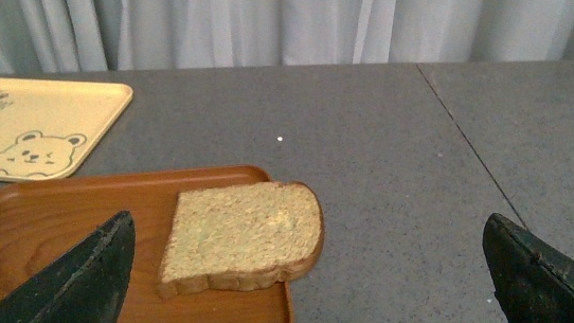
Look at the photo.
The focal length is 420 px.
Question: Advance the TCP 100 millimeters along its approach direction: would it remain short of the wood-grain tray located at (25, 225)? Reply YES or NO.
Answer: YES

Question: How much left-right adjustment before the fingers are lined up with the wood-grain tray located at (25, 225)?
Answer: 10.1 inches left, roughly.

